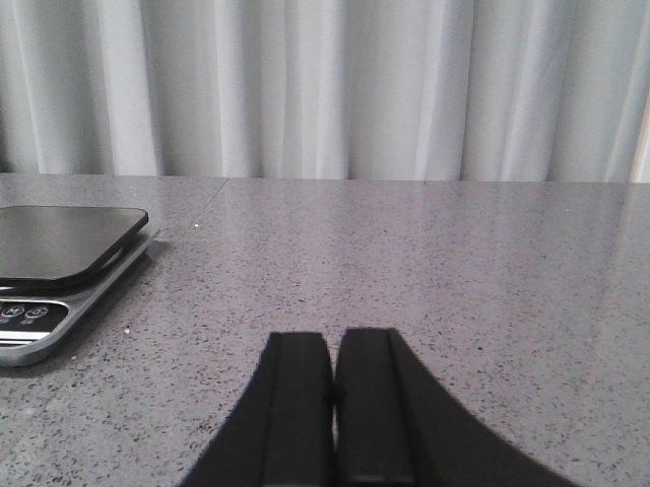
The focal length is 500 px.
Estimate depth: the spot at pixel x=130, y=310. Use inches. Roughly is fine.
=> 14
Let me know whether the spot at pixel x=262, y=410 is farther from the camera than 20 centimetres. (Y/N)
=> N
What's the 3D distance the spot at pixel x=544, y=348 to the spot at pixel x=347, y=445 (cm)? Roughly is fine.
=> 29
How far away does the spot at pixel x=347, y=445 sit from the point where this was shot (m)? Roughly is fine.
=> 0.07
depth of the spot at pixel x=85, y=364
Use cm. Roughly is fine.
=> 30
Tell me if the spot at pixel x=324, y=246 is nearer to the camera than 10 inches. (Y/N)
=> N
